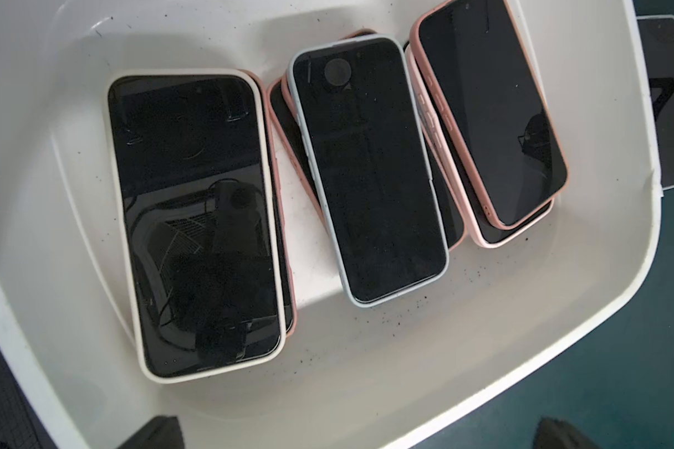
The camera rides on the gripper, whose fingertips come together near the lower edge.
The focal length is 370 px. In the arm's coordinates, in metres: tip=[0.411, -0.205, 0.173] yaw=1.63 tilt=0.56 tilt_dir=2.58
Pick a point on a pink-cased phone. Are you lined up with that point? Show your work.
Pink-cased phone: pixel (415, 32)
Going straight down, the gripper lands at: (285, 323)
Offset right in the image ≈ 0.082 m
Offset up in the image ≈ 0.162 m
Image right, in the arm's axes = (cos(yaw), sin(yaw)) = (cos(1.63), sin(1.63)) = (-0.059, 0.998)
Image up, in the arm's axes = (-sin(yaw), cos(yaw)) = (-0.998, -0.059)
Move = offset right × image right + offset up × image up = 0.082 × (-0.059, 0.998) + 0.162 × (-0.998, -0.059) = (-0.167, 0.072) m
New position = tip + move = (0.411, -0.205) + (-0.167, 0.072) = (0.244, -0.133) m
Length of the move = √((-0.167)² + 0.072²) = 0.182 m
Lined up (within 0.02 m)? 0.182 ≥ 0.02, so no
